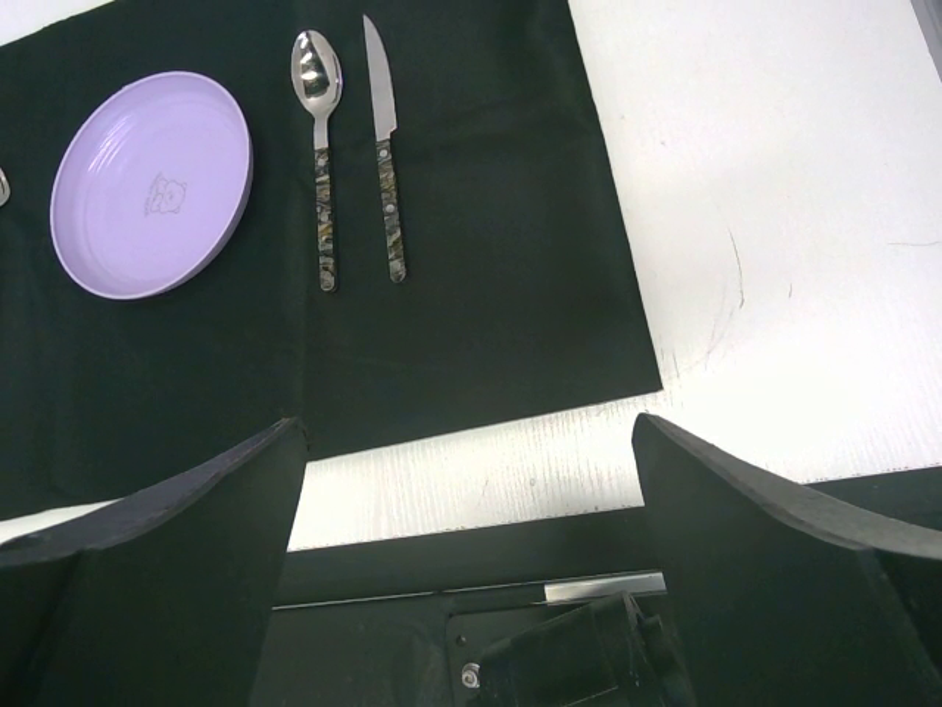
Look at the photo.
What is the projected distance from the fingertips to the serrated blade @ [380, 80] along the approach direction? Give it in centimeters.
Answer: 36.9 centimeters
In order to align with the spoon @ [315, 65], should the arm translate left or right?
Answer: left
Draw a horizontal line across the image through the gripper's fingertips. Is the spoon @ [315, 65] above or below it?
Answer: above
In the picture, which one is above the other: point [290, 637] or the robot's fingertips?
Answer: the robot's fingertips
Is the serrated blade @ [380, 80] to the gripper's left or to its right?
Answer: left
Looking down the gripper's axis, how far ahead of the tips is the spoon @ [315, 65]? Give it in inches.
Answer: 14.8 inches
